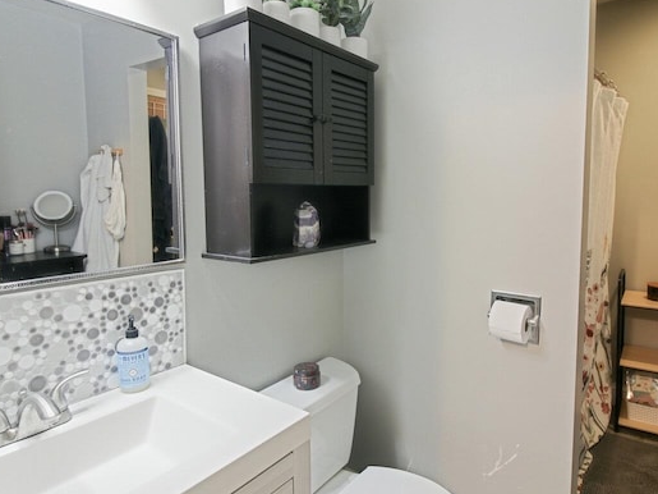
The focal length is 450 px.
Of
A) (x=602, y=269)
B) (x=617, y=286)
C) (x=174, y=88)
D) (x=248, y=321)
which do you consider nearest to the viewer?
(x=174, y=88)

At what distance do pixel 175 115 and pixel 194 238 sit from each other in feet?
1.18

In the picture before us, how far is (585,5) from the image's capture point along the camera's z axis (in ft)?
4.20

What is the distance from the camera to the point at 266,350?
1.62 metres

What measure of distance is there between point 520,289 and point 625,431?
1.71 metres

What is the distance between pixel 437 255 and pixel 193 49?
1058 millimetres

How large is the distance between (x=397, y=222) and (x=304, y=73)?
664mm

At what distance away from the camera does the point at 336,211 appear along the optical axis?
5.99 ft

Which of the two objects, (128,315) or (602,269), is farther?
(602,269)

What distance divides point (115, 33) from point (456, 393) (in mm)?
1578

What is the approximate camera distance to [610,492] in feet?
6.45

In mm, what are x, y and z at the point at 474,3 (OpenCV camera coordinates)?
(494, -822, 1485)

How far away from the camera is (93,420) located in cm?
107

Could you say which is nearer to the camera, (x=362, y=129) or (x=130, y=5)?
(x=130, y=5)

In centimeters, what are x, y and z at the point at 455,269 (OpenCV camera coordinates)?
(47, 8, 161)

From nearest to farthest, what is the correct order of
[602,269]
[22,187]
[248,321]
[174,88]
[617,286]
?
[22,187], [174,88], [248,321], [602,269], [617,286]

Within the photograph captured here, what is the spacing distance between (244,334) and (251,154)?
63 cm

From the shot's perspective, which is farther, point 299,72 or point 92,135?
point 299,72

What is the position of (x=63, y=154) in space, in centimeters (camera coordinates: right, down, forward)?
(-64, -22, 111)

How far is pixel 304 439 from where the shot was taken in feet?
3.44

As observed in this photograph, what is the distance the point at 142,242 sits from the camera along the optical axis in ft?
4.15

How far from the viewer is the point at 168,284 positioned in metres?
1.32

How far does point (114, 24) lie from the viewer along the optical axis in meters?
1.17
